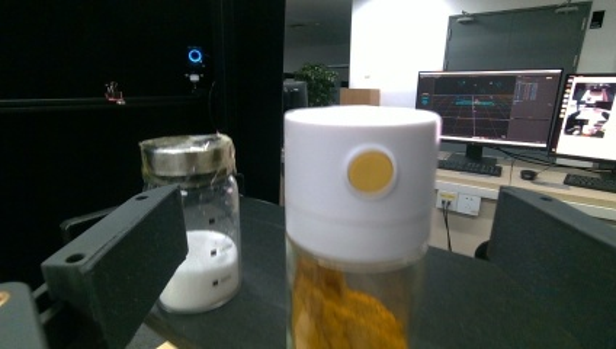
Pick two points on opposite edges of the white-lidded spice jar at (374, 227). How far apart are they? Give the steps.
True span ≈ 5.8 cm
Endpoints: (286, 227), (429, 227)
Apparent span = 429 - 286 = 143 px
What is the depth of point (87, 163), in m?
1.247
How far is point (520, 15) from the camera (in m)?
2.860
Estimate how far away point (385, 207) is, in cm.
11.3
